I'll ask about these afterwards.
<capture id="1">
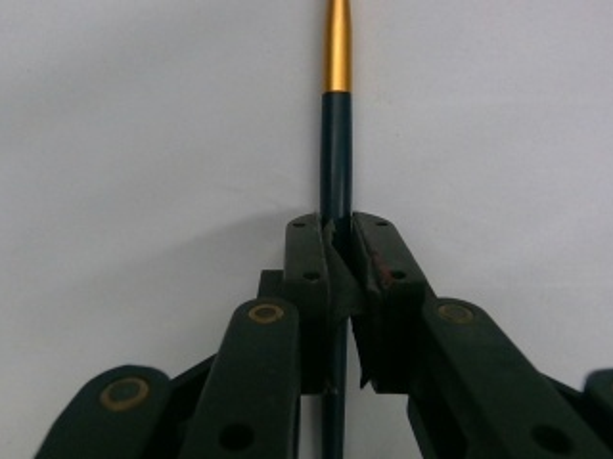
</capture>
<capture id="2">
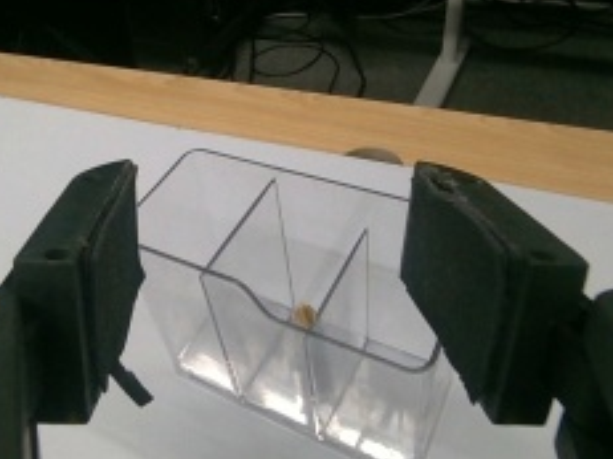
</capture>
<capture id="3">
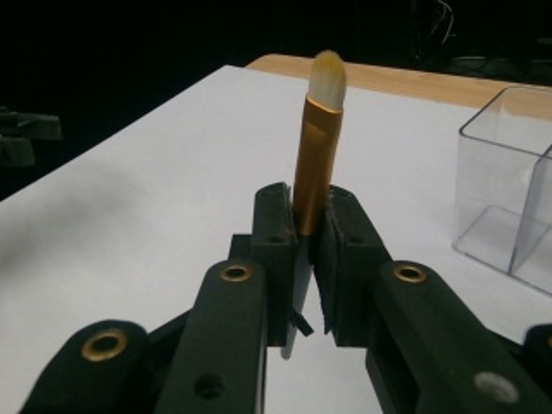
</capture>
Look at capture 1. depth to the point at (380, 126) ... 11 cm
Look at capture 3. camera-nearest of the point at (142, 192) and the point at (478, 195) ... the point at (478, 195)
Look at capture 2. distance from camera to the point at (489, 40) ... 179 cm
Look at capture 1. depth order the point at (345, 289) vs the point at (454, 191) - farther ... the point at (454, 191)
